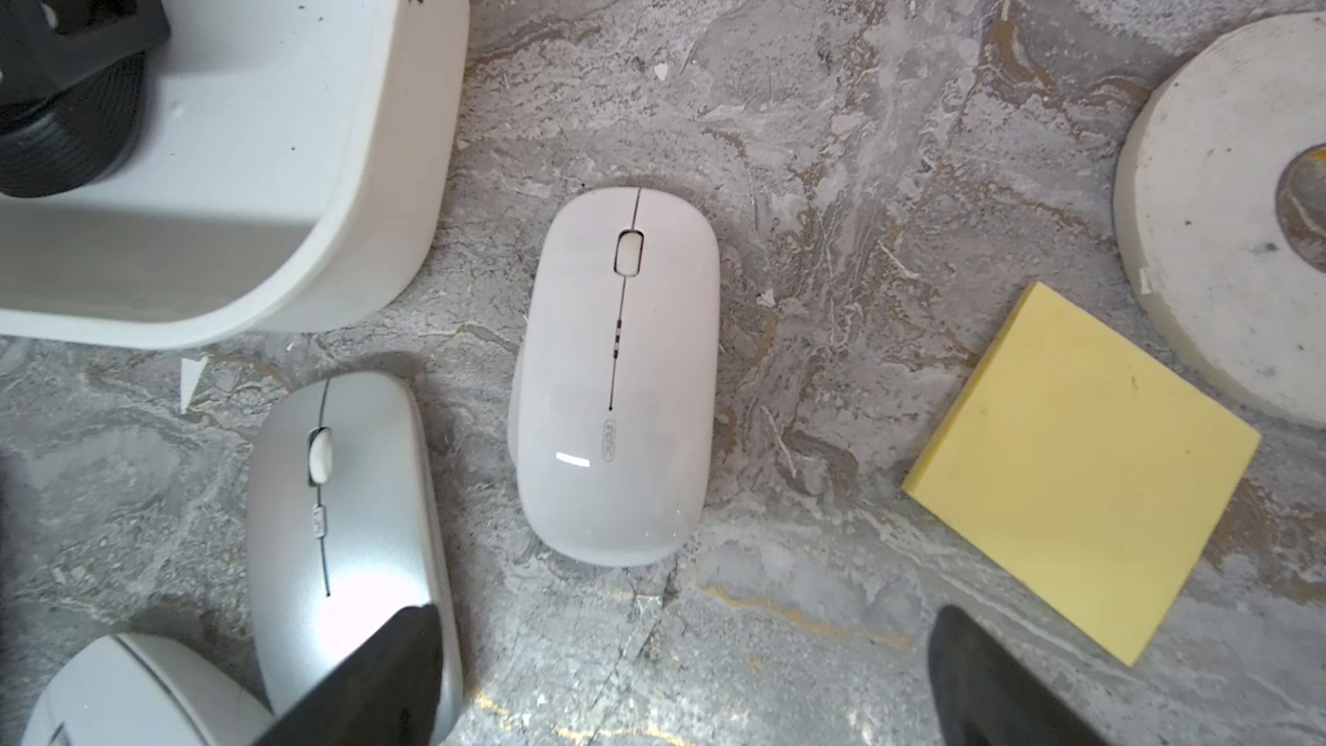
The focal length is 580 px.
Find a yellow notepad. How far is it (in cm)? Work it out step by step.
Position in the image: (1082, 466)
Endpoints: (1014, 574), (1156, 361)
Span in pixels = √((1156 - 1014)² + (574 - 361)²) = 256 px
Real span ≈ 7.6 cm
Distance from the camera = focal length · real span / span in pixels = 580 · 7.6 / 256 = 17.2 cm
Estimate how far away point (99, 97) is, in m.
0.193
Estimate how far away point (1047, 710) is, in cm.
6.9
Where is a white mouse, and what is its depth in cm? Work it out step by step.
Position in the image: (617, 359)
Endpoints: (516, 367), (715, 384)
Span in pixels = √((715 - 516)² + (384 - 367)²) = 200 px
Real span ≈ 5.9 cm
Distance from the camera = focal length · real span / span in pixels = 580 · 5.9 / 200 = 17.1 cm
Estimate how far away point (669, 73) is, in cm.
21.1
